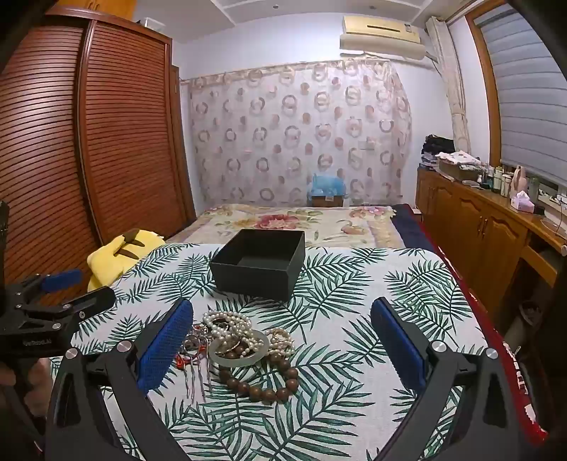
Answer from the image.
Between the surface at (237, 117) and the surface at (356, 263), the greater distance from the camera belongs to the surface at (237, 117).
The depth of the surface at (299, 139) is 7 ft.
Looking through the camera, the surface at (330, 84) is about 6 ft away.
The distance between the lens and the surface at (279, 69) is 6 ft.
